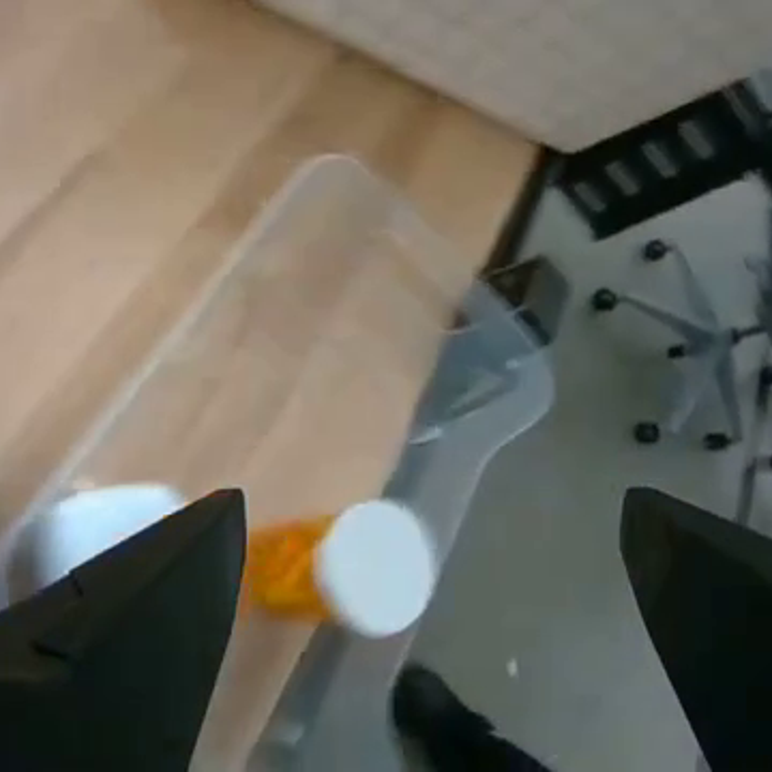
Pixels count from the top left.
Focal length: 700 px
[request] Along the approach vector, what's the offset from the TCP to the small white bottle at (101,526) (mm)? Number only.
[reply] 68
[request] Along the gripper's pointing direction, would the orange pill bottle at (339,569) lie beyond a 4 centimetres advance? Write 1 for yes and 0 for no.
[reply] 1
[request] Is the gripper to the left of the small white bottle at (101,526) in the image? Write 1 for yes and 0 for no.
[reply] 0
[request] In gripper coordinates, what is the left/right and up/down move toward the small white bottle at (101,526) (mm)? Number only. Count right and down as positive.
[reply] -85, 43
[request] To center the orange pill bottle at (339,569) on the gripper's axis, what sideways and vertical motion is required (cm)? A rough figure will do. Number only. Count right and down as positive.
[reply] -2, 7
